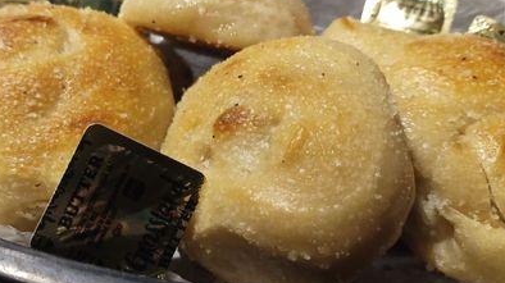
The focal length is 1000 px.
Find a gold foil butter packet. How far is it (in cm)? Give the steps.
Pixel: (119, 205)
Opposite edges: (36, 228), (201, 183)
Size in the image = √((201 - 36)² + (228 - 183)²) = 171 px
Physical size ≈ 5.0 cm
Distance from the camera = focal length · physical size / size in the image = 1000 · 5.0 / 171 = 29.2 cm
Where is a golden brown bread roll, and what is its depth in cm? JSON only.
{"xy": [24, 108], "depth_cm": 31.1}
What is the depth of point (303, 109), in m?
0.29
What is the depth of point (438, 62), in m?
0.31
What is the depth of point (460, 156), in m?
0.29
